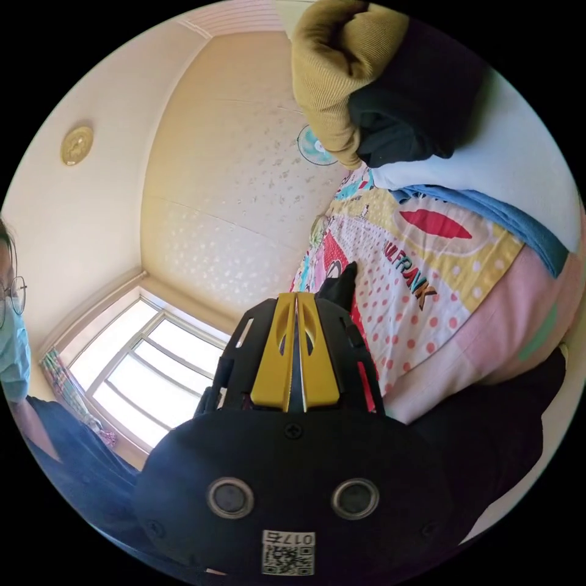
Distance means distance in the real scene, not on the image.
Input: Judging from the image, how far is point <147, 307> from point <383, 350>? Round it.
Output: 3.2 m
Input: which one closer to camera, point <383, 350> or point <233, 323>?
Output: point <383, 350>
Input: distance camera point <194, 237>
Round it.
Output: 1.9 m
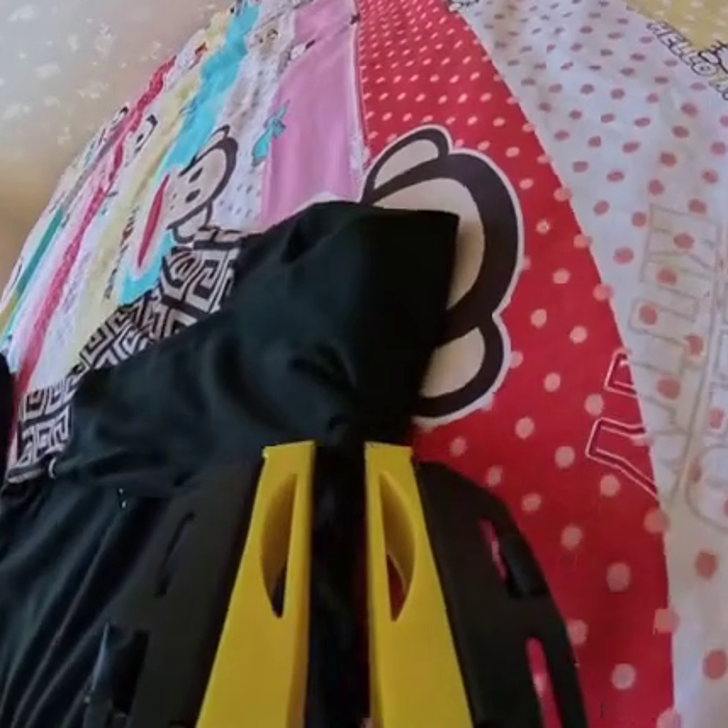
Input: Judging from the image, how far is point <89, 223> from point <711, 498>? Round it.
Output: 1.0 m
Input: which one closer to camera, point <82, 282> or point <158, 484>?
Output: point <158, 484>
Input: distance camera point <89, 223>
Round it.
Output: 0.8 m
